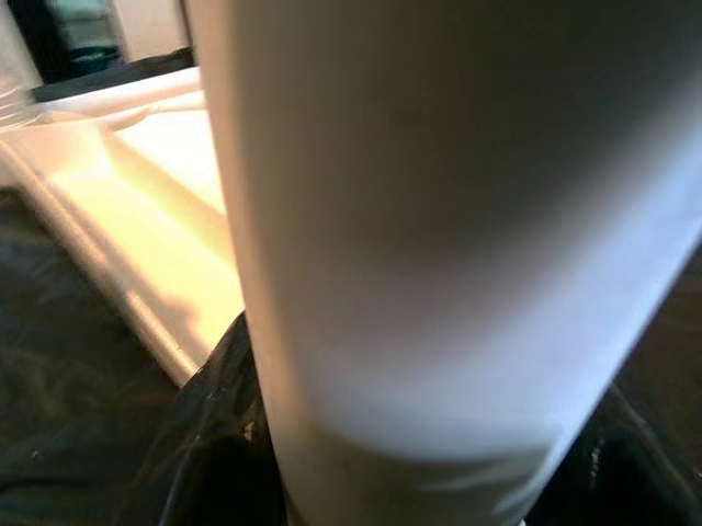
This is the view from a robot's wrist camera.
**Quick check: how far is the spot at pixel <495, 503> from the leg at <438, 220>? (in centimetres)**
4.0 centimeters.

**At what distance from the camera does the leg at <438, 220> appear? (in centimetres)**
4.4 centimeters.

**Estimate the camera's range to the spot at pixel <225, 381>. (in centimetres)**
6.3 centimeters.

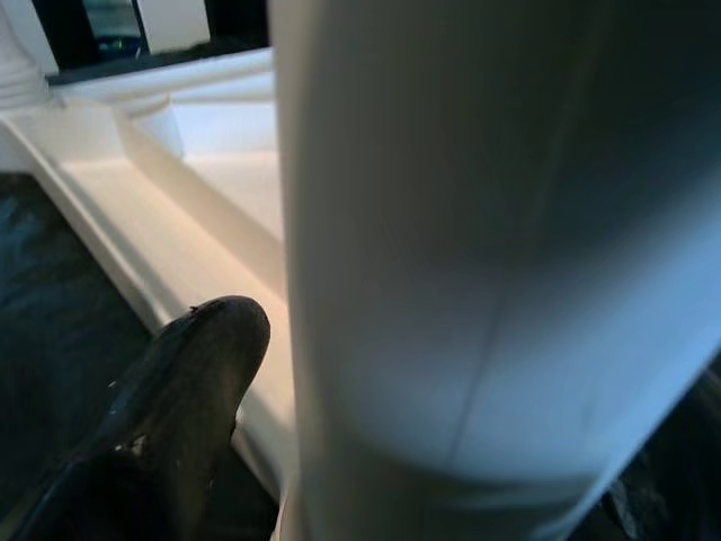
**Quick check: how far is the spot at pixel <227, 78> from the spot at pixel <169, 423>? (in centimetres)**
27.7 centimeters.

**At what distance from the camera does the spot at pixel <189, 125> appear? (in centimetres)**
25.8 centimeters.

**Estimate the camera's range to the spot at pixel <167, 380>. (in centimetres)**
6.5 centimeters.

